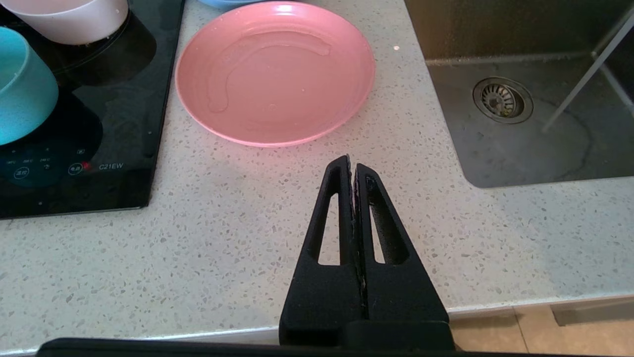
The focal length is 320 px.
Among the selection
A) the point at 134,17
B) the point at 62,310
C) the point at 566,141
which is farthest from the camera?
the point at 566,141

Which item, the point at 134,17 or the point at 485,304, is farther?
the point at 134,17

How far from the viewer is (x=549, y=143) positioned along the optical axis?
0.59m

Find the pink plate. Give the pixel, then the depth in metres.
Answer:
[274, 72], 0.366 metres

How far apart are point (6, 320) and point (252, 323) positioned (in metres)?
0.19

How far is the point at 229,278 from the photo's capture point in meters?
0.26

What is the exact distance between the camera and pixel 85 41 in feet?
1.24

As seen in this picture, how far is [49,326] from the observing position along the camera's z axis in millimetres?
245

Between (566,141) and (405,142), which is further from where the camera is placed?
(566,141)

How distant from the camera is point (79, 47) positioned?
14.94 inches

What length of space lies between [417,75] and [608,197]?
0.22 metres

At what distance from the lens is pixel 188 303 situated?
9.95 inches

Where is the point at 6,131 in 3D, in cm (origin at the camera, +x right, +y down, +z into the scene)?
(-29.2, -5.0, 29.6)

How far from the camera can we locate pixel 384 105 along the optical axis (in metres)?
0.34

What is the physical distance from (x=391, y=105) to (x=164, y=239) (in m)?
0.26

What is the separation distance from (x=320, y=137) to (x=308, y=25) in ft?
0.53

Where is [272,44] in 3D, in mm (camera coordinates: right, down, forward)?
(-56, -168, 385)

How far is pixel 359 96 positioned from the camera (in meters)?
0.32
